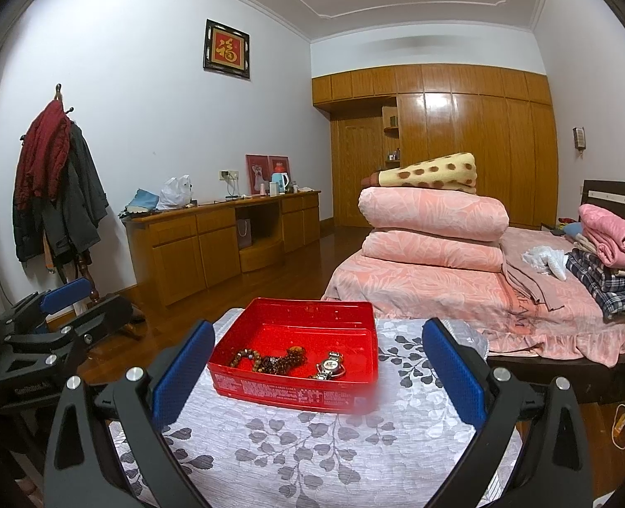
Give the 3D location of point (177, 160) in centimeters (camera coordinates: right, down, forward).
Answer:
(-115.9, -78.6, 184.7)

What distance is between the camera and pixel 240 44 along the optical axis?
6.737 feet

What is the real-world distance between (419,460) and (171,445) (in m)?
0.316

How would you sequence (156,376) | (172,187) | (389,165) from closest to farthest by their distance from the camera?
(156,376), (172,187), (389,165)

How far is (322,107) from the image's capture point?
11.796 ft

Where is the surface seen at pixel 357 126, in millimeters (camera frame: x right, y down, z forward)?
(713, -2045, 3672)

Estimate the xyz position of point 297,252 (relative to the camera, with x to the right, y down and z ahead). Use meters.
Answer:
(-0.161, -0.011, 2.759)

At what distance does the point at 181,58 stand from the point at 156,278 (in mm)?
1945

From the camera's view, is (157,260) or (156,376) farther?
(157,260)

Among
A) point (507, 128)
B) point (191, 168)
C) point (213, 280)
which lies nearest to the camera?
point (213, 280)

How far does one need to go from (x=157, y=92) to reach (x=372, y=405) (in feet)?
7.840

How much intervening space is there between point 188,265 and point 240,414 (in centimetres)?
153.9

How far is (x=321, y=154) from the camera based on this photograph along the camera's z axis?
3831 millimetres

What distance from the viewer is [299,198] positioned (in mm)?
2697

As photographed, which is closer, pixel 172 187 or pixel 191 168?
pixel 172 187

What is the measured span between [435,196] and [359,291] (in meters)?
0.487

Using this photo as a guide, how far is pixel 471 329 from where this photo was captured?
46.6 cm

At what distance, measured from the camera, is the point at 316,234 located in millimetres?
3097

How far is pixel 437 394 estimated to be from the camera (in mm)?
309

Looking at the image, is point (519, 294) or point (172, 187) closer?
point (519, 294)

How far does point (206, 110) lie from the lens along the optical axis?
198.5cm

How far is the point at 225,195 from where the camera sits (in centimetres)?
238.0

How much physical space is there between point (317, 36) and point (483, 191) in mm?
3410
